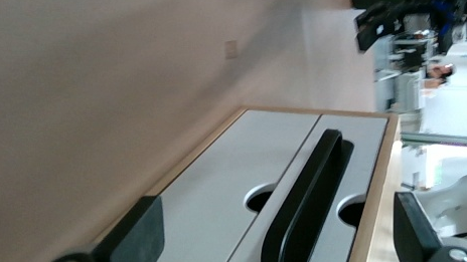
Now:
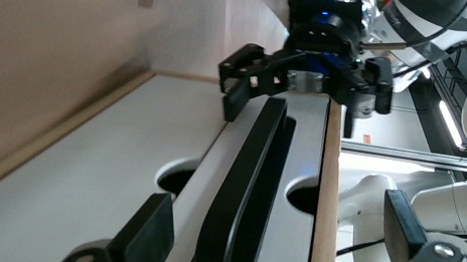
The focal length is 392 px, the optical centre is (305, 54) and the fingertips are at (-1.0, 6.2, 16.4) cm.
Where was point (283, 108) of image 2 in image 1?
[337, 137]
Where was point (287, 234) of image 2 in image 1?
[333, 243]
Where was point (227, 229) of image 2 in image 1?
[279, 242]
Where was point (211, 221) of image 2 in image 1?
[270, 235]
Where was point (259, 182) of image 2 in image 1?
[309, 203]
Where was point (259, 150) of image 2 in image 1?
[311, 176]
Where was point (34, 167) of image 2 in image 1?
[166, 196]
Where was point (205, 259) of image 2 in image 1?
out of view
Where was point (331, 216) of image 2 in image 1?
[369, 228]
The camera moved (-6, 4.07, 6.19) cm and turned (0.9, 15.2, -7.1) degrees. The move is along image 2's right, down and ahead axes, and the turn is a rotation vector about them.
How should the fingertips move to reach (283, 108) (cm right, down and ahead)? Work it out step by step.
In image 1: (337, 137)
Lens distortion: small
Without the rotation = (337, 137) rotated by (-0.9, -15.2, 7.1) degrees = (221, 142)
Disparity in x = 221 − 283 = -62 px
Pixels from centre = 221 − 305 = -84 px
Depth = (focal length × move right − pixels from centre × move ahead) / disparity = (392 × (-6) − (-84) × 6.19) / (-62) = (-2352 − (-519.96)) / (-62) = -1832.04 / (-62) = 29.5 cm
Right of the camera = (x − centre x) × depth / focal length = (283 − 305) × 29.5 / 392 = -1.7 cm
Down from the camera = (y − centre y) × depth / focal length = (108 − 54) × 29.5 / 392 = 4.1 cm
Offset = (right, down, depth) − fingertips = (-1.7, 4.1, 29.5) − (-1.0, 6.2, 16.4) = (-0.7, -2.1, 13.1) cm
Would the fingertips close on that exact spot? no
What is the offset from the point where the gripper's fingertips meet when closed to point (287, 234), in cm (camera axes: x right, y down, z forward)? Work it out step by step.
In image 1: (333, 243)
Lens distortion: small
Without the rotation = (333, 243) rotated by (-0.9, -15.2, 7.1) degrees = (203, 251)
Disparity in x = 203 − 287 = -84 px
Pixels from centre = 203 − 305 = -102 px
Depth = (focal length × move right − pixels from centre × move ahead) / disparity = (392 × (-6) − (-102) × 6.19) / (-84) = (-2352 − (-631.38)) / (-84) = -1720.62 / (-84) = 20.5 cm
Right of the camera = (x − centre x) × depth / focal length = (287 − 305) × 20.5 / 392 = -0.9 cm
Down from the camera = (y − centre y) × depth / focal length = (234 − 54) × 20.5 / 392 = 9.4 cm
Offset = (right, down, depth) − fingertips = (-0.9, 9.4, 20.5) − (-1.0, 6.2, 16.4) = (0.1, 3.2, 4.1) cm
Would the fingertips close on that exact spot? no
